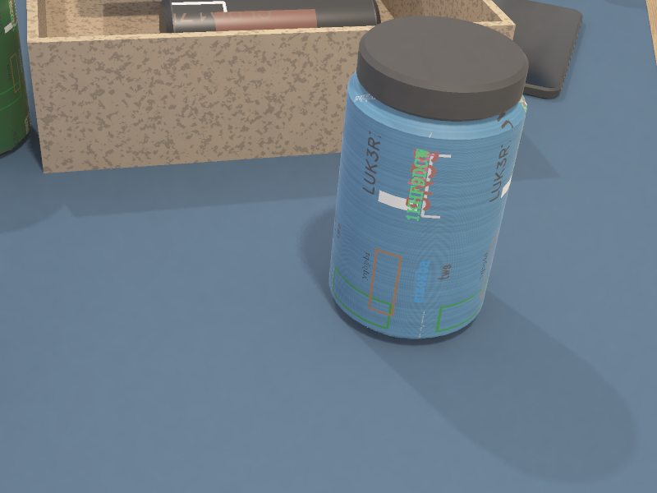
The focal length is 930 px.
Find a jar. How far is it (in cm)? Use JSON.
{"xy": [424, 172], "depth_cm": 35.6}
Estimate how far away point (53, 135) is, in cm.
48.7
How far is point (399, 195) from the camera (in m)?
0.365
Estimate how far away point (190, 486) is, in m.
0.341
